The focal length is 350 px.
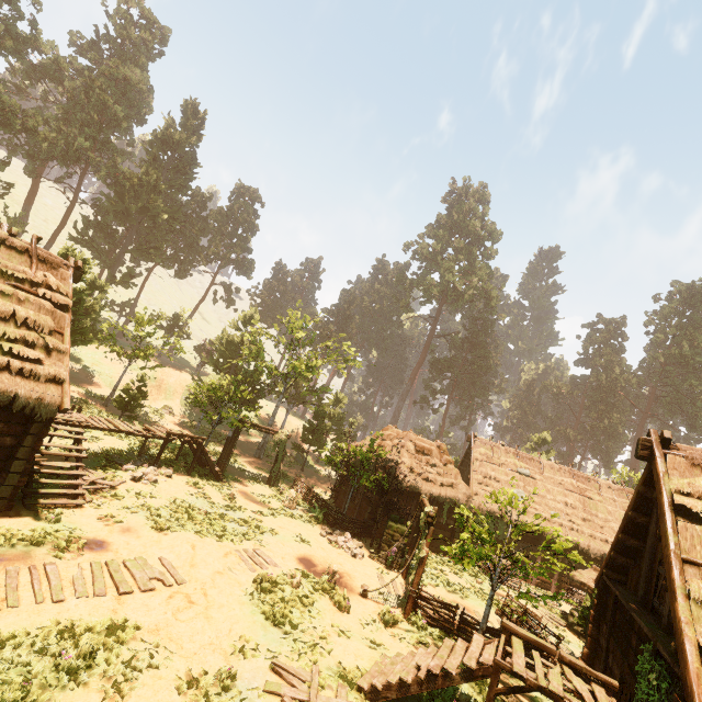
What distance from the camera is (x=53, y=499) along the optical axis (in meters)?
11.5

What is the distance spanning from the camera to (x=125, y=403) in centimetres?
2111

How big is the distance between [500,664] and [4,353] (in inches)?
571

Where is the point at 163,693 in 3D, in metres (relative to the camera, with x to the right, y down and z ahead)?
(-3.45, 6.32, 6.47)

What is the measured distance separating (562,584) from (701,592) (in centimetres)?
2010

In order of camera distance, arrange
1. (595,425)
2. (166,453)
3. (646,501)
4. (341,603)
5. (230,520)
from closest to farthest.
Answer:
(646,501)
(341,603)
(230,520)
(166,453)
(595,425)

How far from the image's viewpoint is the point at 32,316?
36.3ft

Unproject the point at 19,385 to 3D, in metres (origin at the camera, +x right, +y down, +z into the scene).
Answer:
(-9.28, 0.97, 9.81)

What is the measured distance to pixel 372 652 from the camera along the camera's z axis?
31.1ft

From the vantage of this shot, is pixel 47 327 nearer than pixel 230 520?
Yes

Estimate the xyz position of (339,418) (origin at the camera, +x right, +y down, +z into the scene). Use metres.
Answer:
(-1.42, 8.34, 43.41)

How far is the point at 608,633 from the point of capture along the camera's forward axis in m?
9.86

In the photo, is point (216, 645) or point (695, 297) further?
point (695, 297)

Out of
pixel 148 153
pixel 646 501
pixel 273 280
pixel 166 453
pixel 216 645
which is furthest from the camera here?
pixel 273 280

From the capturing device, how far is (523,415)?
2456 inches

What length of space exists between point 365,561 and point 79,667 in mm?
12195

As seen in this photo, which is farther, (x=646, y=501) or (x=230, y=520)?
(x=230, y=520)

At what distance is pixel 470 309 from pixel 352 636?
63.5 meters

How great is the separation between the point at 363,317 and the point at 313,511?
5482 cm

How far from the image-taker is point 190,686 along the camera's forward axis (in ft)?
22.2

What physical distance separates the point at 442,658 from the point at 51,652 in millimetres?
7854

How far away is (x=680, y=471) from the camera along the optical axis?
830 cm

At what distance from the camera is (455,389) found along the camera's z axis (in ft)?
209
